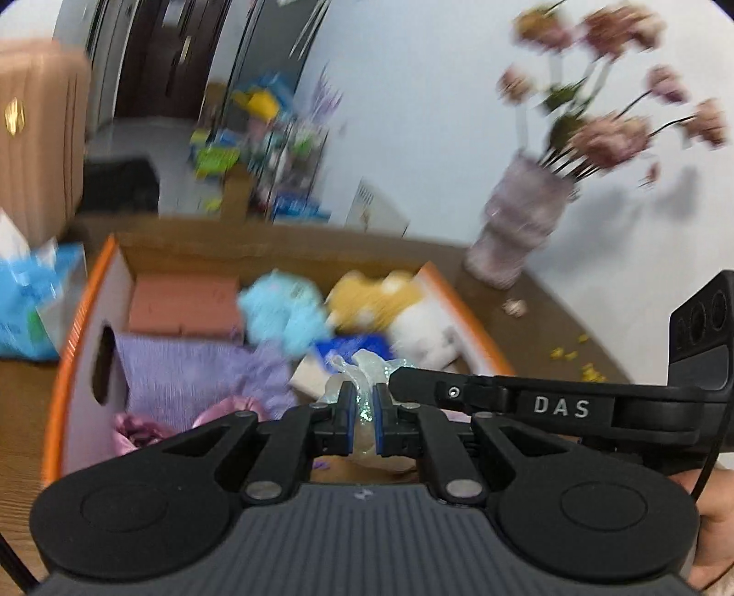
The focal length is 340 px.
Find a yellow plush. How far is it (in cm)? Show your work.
Location: (360, 305)
Edges: (325, 302), (419, 302)
Span in the image = 419 - 325 = 94 px
Physical span ≈ 9.5 cm
Distance from the camera = focal length · physical span / span in the image = 340 · 9.5 / 94 = 34.4 cm
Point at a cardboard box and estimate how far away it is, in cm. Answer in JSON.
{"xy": [90, 389], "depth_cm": 15.8}
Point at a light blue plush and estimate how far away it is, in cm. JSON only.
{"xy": [281, 307], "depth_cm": 29.9}
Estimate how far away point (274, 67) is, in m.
2.203
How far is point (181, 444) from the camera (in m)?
0.072
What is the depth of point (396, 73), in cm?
123.8
